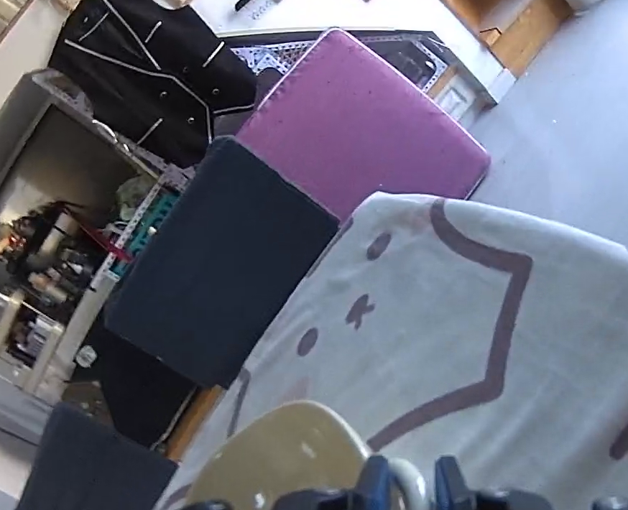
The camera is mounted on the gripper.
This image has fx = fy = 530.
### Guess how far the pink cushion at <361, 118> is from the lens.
5.6 ft.

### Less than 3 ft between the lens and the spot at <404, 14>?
Nope.

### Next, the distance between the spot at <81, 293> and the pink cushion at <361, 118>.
3.9 ft.

